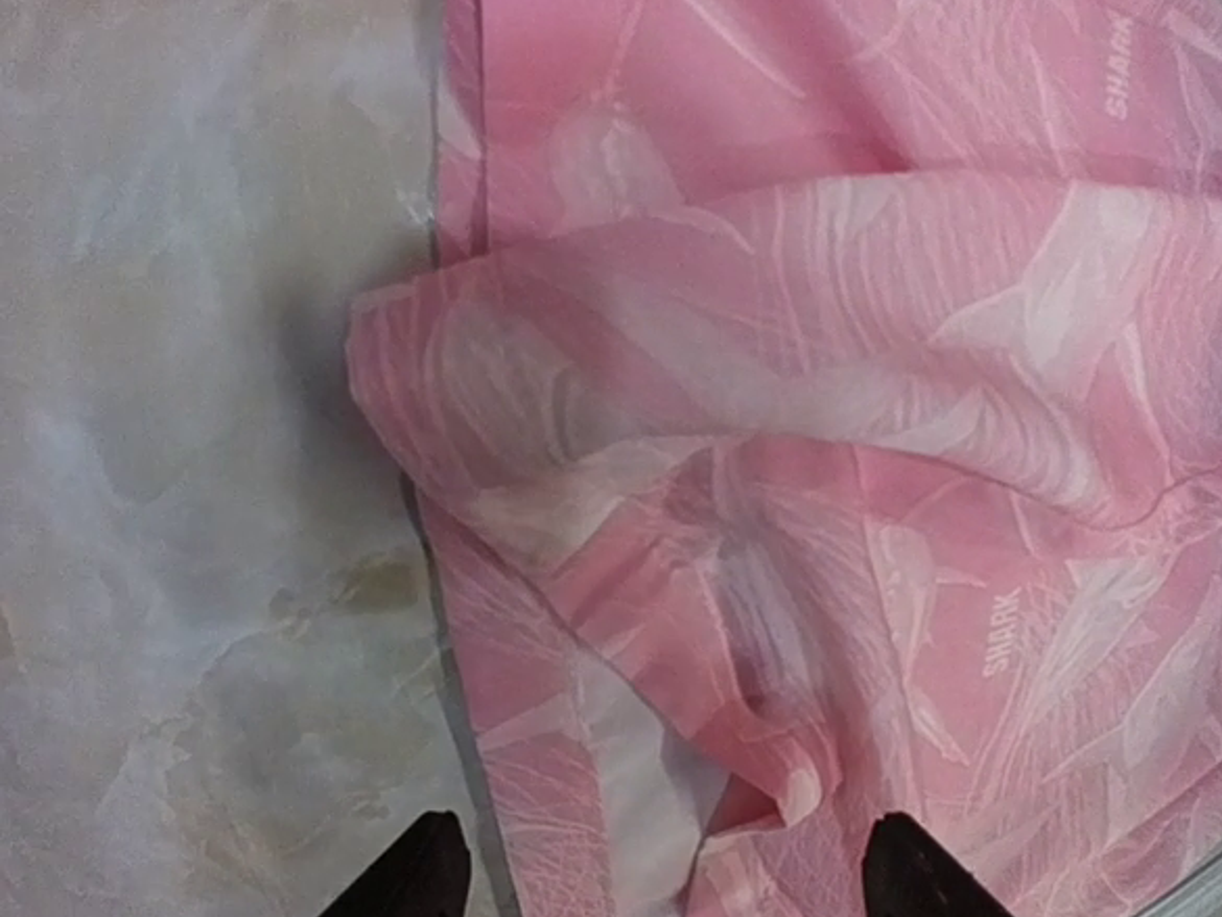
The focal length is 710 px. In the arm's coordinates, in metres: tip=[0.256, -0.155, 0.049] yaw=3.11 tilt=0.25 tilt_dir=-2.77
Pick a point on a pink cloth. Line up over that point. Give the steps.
Pink cloth: pixel (865, 439)
Spot straight below the gripper: (608, 672)
Error right in the image ≈ 0.033 m
Error up in the image ≈ 0.055 m
Image right, in the arm's axes = (cos(yaw), sin(yaw)) = (cos(3.11), sin(3.11)) = (-1.000, 0.032)
Image up, in the arm's axes = (-sin(yaw), cos(yaw)) = (-0.032, -1.000)
Move = error right × image right + error up × image up = 0.033 × (-1.000, 0.032) + 0.055 × (-0.032, -1.000) = (-0.035, -0.054) m
Goal = tip + move = (0.256, -0.155) + (-0.035, -0.054) = (0.221, -0.209) m
Length of the move = √((-0.035)² + (-0.054)²) = 0.064 m
Already lined up (within 0.02 m)? 0.064 ≥ 0.02, so no
